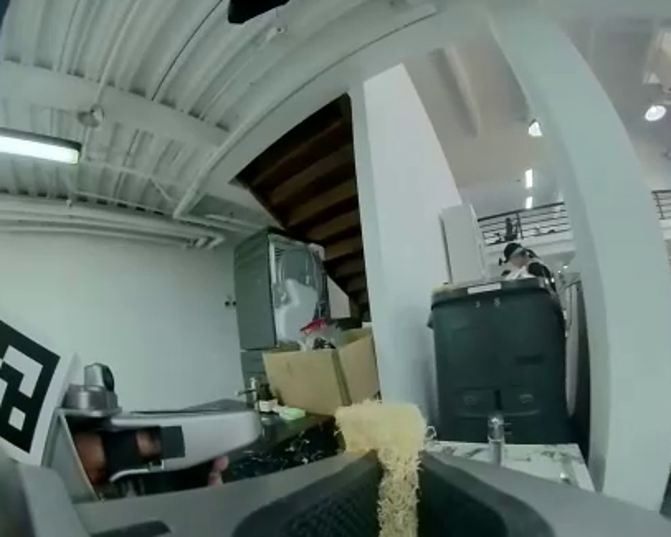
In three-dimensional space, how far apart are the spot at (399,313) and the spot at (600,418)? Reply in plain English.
My estimate is 0.9 m.
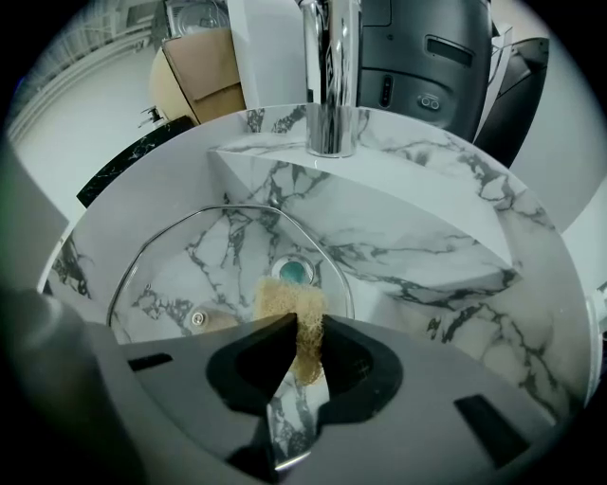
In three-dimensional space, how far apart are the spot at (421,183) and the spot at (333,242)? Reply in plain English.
My estimate is 0.1 m.
